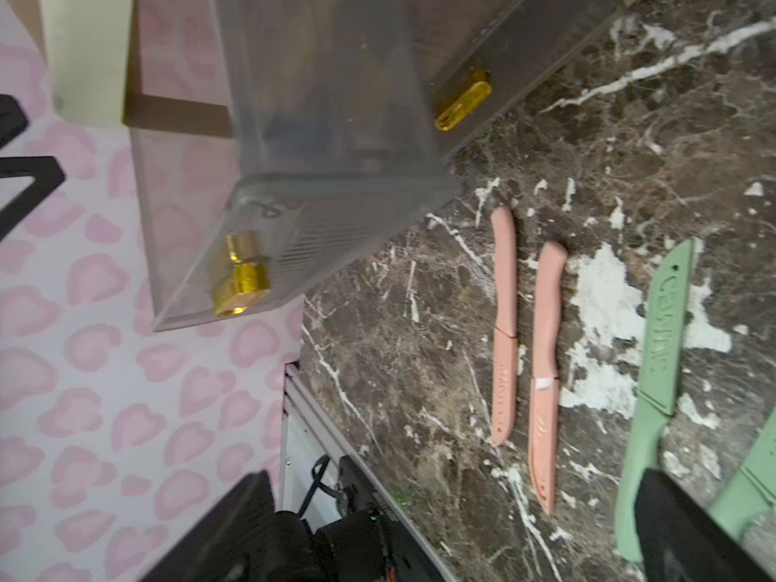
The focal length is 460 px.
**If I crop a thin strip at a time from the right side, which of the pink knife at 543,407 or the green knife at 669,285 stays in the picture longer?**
the pink knife

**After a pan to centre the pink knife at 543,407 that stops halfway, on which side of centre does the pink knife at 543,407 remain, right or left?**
right

